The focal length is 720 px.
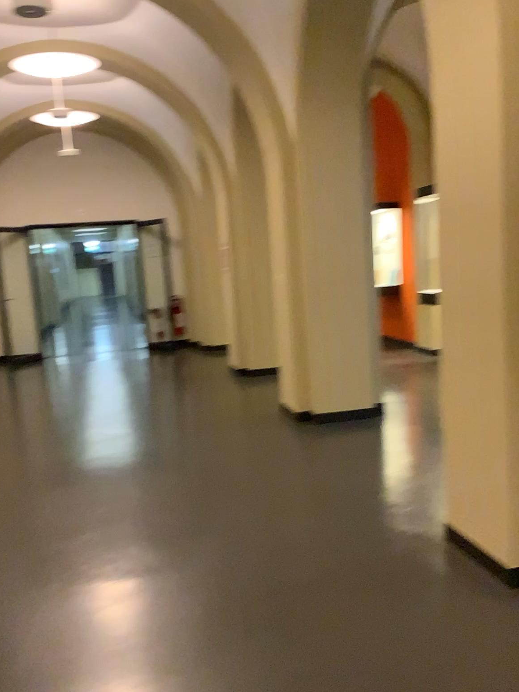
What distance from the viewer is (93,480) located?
478 centimetres

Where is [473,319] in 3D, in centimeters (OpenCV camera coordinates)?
(93, -12, 313)

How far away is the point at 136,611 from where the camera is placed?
2.96 m

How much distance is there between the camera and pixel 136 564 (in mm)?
3423

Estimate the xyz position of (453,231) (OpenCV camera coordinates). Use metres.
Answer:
(0.88, -0.52, 3.27)

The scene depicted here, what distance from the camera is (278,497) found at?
13.9 ft

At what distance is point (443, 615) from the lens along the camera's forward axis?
277 centimetres

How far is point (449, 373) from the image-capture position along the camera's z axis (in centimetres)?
344

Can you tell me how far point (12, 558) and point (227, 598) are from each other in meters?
1.25

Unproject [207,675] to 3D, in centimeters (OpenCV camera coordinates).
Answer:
(-18, 115, 248)

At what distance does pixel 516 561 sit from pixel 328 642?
897 mm

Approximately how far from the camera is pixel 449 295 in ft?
11.1

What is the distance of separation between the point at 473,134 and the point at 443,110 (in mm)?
254

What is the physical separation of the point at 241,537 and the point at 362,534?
24.3 inches

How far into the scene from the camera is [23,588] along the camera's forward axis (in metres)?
3.26

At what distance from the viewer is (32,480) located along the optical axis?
15.9 feet
